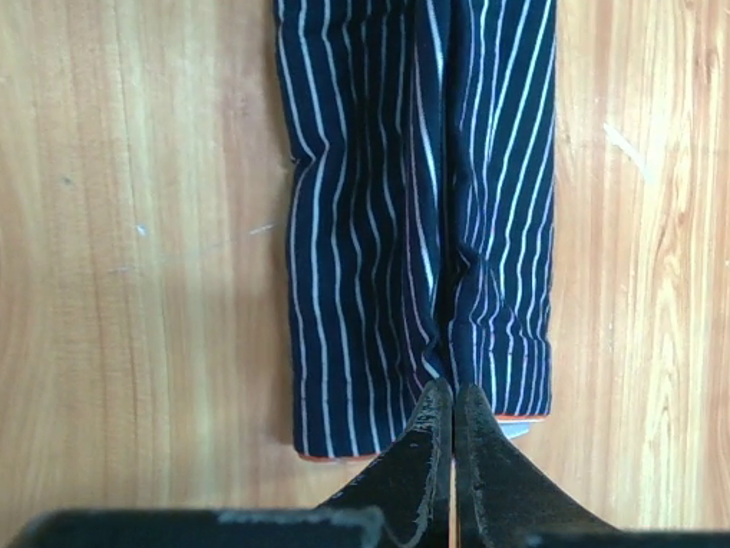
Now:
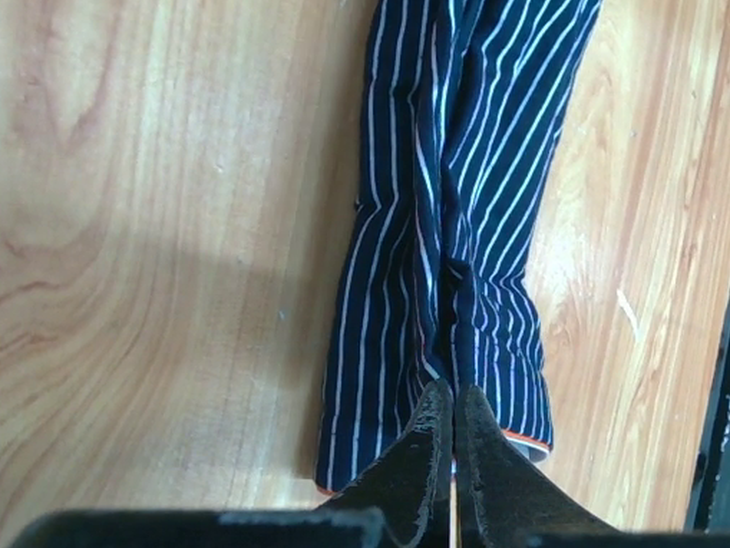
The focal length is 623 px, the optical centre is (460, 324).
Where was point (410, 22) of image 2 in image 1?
out of view
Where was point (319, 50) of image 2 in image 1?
out of view
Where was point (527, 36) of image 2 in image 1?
out of view
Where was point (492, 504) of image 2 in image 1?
on the gripper
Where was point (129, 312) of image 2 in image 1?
out of view
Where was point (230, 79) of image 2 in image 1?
out of view
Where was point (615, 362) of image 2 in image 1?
[621, 211]
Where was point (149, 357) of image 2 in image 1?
out of view
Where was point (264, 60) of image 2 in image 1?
out of view
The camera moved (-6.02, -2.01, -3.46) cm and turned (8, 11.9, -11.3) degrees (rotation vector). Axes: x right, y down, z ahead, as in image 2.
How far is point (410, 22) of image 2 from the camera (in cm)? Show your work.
Same point in image 1: out of view, so can't triangulate
Depth: about 18.8 cm
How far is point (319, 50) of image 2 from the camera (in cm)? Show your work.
Same point in image 1: out of view, so can't triangulate
Depth: about 17.9 cm
